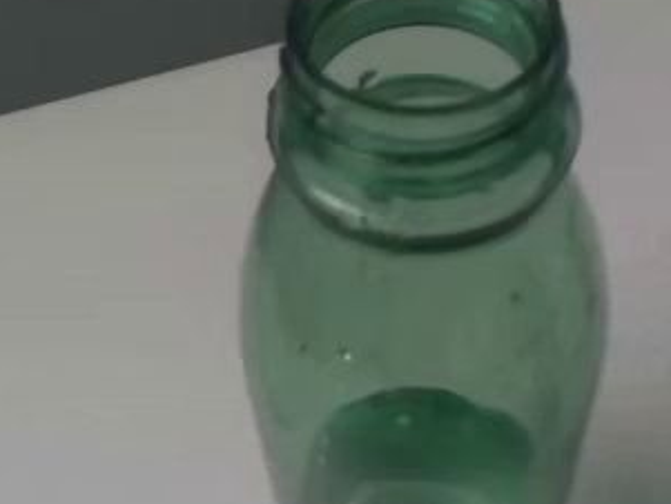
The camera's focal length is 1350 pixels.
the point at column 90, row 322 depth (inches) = 17.8
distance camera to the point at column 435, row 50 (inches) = 9.6
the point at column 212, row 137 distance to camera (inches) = 19.8
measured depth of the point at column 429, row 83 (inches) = 9.6
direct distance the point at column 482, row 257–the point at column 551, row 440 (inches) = 1.9
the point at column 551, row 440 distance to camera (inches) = 10.4
